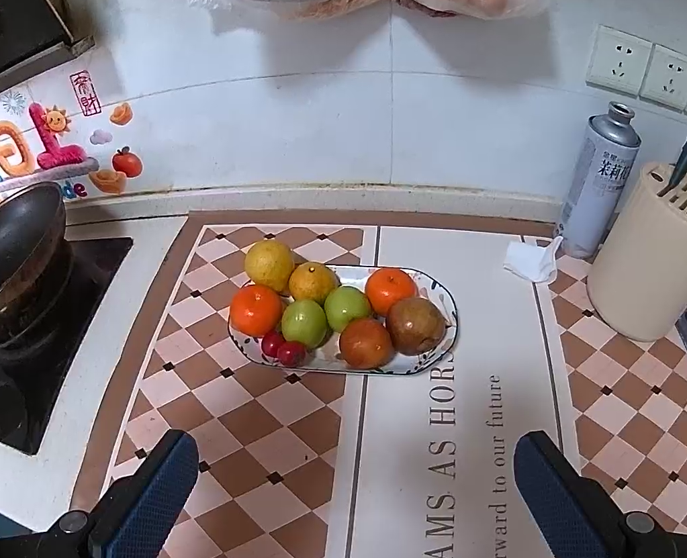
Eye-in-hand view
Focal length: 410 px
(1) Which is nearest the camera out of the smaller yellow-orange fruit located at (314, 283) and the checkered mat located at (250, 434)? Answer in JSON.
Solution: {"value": "checkered mat"}
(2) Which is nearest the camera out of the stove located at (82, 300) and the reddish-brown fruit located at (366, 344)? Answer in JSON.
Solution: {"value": "reddish-brown fruit"}
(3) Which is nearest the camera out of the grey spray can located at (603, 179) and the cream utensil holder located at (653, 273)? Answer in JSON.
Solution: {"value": "cream utensil holder"}
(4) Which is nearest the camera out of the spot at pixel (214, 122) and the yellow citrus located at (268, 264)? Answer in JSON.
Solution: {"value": "yellow citrus located at (268, 264)"}
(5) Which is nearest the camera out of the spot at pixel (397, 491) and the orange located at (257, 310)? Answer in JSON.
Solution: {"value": "spot at pixel (397, 491)"}
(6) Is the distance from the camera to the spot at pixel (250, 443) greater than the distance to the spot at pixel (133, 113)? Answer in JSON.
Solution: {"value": false}
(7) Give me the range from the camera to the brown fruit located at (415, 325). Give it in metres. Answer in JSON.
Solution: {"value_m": 0.425}
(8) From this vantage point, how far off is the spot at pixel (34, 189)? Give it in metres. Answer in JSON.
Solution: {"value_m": 0.556}
